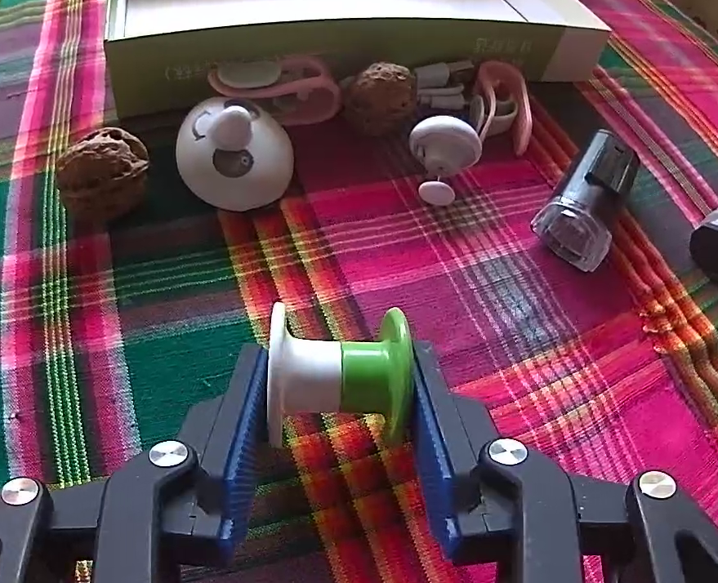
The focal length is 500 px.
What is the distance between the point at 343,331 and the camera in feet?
0.463

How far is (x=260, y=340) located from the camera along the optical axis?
0.447ft

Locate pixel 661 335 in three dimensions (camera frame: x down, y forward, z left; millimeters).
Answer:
(19, 157, -108)

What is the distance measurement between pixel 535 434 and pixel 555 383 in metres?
0.018

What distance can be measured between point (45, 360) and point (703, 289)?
0.235m

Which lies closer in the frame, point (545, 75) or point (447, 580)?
point (447, 580)

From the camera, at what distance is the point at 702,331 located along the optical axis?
159 millimetres

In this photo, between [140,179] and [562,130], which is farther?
[562,130]

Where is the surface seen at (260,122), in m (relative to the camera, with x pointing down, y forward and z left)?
(-0.055, 0.156, 0.032)

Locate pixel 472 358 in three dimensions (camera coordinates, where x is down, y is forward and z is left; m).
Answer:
(0.020, 0.143, -0.033)

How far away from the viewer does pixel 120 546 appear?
0.183ft

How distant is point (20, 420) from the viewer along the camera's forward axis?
11.1cm

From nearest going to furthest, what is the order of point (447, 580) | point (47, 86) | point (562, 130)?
point (447, 580) → point (47, 86) → point (562, 130)

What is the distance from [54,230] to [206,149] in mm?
59

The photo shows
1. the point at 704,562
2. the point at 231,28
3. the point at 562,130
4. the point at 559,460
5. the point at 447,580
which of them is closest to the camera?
the point at 704,562

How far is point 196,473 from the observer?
74 mm

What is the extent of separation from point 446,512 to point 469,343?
3.03 inches

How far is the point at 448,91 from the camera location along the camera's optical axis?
0.646 ft

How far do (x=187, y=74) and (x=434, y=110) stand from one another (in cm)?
10.2

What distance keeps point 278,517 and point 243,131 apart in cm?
11.1

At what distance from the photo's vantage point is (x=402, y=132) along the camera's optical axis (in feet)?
0.627

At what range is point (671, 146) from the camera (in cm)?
22.5

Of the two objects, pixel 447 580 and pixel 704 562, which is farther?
pixel 447 580
